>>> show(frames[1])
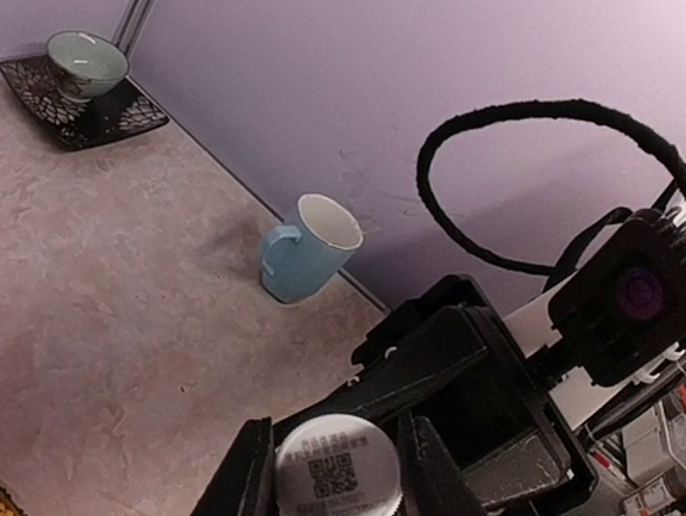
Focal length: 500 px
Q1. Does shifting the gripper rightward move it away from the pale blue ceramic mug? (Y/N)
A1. Y.

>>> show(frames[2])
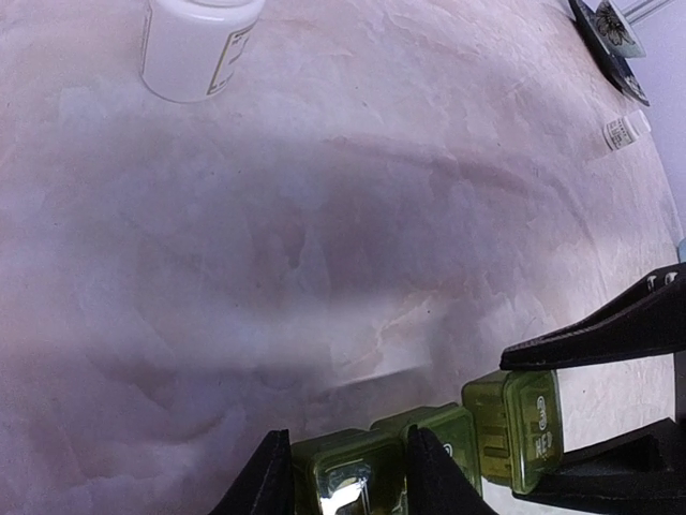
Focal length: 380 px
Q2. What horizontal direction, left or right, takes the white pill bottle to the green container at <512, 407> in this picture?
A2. right

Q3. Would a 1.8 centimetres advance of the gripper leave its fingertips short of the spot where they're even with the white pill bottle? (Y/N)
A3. Y.

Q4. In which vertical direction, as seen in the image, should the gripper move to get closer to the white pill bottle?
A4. up

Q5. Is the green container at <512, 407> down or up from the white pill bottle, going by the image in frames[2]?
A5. down

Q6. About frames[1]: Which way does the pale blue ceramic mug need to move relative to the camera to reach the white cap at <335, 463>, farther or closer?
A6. closer

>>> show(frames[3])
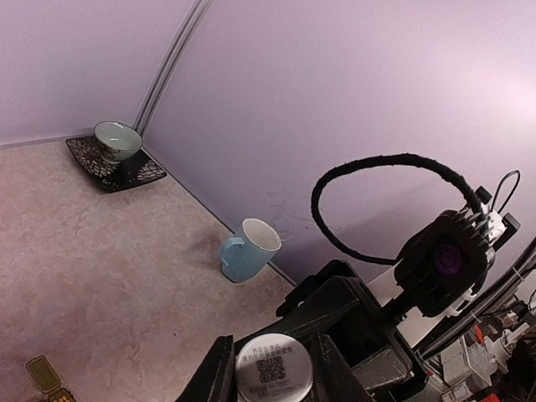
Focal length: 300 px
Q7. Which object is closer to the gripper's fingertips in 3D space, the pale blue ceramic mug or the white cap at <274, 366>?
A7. white cap

